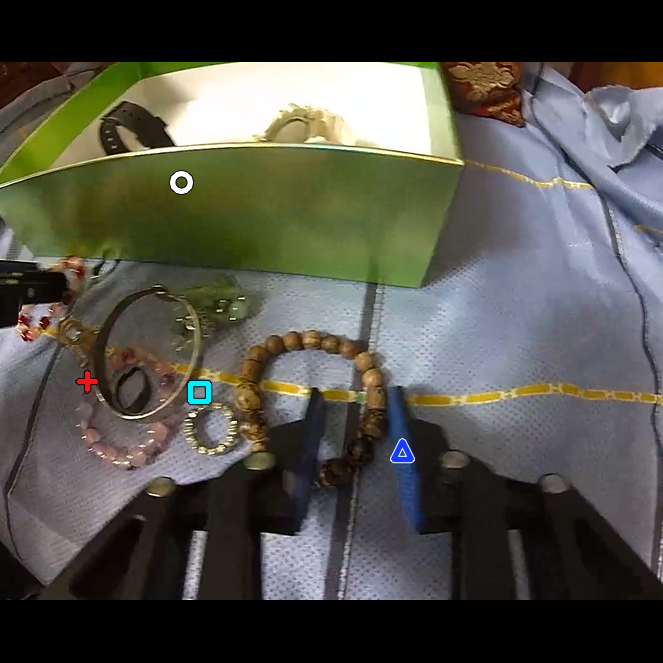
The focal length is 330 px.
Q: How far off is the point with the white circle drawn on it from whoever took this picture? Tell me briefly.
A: Approximately 4.3 inches.
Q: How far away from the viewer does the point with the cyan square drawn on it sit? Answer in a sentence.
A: The point with the cyan square drawn on it sits about 5.2 inches away.
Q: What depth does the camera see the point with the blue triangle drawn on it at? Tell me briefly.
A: 3.6 inches, roughly.
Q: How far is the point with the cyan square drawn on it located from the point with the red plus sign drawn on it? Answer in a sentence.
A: I get 2.6 inches.
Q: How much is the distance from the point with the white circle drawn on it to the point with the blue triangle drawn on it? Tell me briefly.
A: 4.8 inches or so.
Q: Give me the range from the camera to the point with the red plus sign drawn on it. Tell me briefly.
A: Depth: 5.2 inches.
